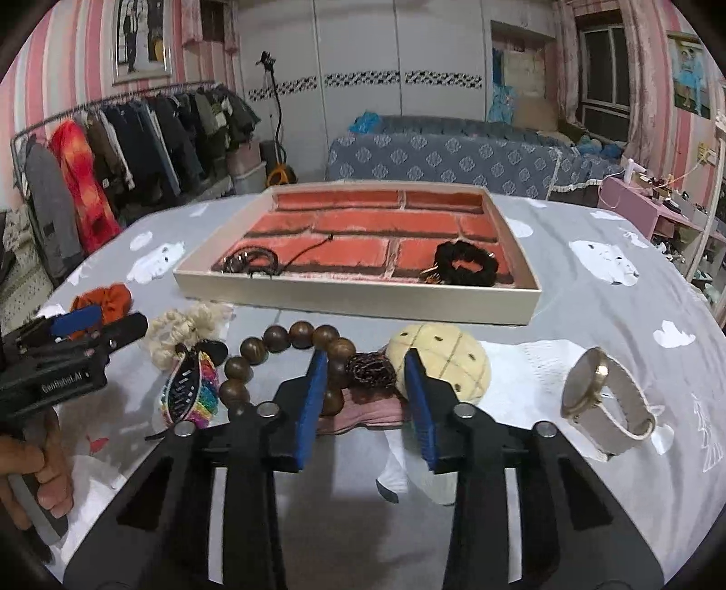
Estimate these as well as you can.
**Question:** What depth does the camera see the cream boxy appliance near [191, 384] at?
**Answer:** not in view

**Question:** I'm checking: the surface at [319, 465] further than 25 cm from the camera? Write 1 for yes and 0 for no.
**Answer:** 0

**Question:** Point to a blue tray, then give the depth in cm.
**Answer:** no blue tray in view

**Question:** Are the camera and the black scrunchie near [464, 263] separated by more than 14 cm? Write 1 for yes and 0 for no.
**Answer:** 1

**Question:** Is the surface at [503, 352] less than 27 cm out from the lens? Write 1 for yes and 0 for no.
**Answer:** 1

